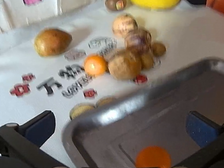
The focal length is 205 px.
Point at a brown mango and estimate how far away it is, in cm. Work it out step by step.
Location: (52, 42)
Edge pixels: (52, 27), (52, 56)
Span in the image = 56 − 27 = 29 px
Actual span ≈ 5.0 cm
Distance from the camera = focal length × actual span ÷ span in the image = 205 × 5.0 ÷ 29 = 35.3 cm
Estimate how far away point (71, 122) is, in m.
0.22
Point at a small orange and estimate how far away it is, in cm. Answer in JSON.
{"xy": [153, 157], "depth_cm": 17.0}
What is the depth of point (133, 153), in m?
0.20
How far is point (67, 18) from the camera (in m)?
0.49
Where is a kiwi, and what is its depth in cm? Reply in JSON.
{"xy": [116, 1], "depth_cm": 55.7}
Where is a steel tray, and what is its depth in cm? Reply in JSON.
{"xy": [146, 92], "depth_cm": 27.2}
